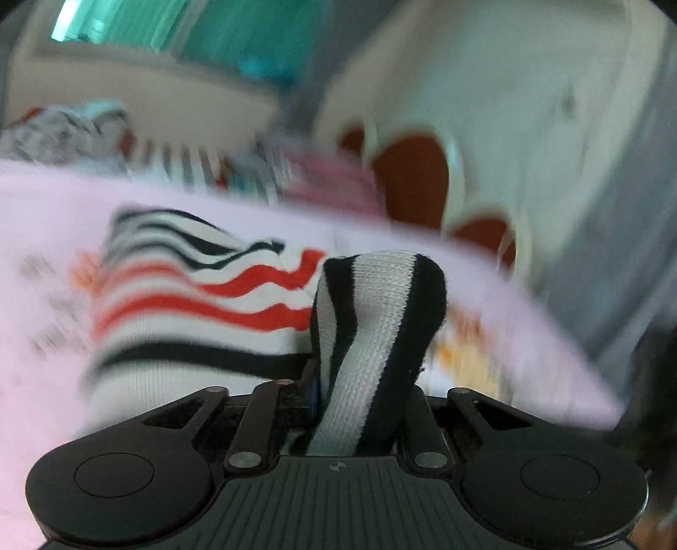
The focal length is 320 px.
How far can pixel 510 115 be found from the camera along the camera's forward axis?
1025 mm

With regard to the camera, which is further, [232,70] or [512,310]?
[232,70]

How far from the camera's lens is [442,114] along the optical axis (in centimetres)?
130.3

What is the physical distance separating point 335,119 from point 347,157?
0.771 metres

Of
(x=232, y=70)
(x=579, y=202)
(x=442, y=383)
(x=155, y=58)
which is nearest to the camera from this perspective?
(x=442, y=383)

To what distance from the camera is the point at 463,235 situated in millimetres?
1140

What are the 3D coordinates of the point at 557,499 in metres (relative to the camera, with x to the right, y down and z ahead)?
(0.042, 0.040, 0.040)

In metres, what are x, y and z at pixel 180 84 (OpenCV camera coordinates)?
(-0.830, -1.089, 1.221)

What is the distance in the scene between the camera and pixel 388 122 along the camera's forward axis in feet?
5.167

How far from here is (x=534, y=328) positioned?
2.003 feet

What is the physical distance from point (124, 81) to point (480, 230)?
1.811 meters

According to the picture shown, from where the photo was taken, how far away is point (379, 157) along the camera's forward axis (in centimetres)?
150.0

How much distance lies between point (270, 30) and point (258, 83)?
0.378 meters

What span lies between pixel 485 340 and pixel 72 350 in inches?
20.17

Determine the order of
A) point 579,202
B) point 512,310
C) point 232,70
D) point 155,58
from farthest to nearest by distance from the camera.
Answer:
point 232,70 > point 155,58 > point 579,202 > point 512,310

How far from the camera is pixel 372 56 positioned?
5.076 feet

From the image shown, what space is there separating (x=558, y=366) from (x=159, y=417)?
2.212 feet

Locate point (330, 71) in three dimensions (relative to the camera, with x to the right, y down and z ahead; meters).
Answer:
(-0.058, -1.280, 1.494)

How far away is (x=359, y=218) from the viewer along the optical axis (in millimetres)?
1046

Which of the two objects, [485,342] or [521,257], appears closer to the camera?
[485,342]

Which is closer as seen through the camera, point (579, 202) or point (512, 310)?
point (512, 310)

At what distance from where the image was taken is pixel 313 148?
1.054 m

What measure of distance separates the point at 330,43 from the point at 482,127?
3.217ft
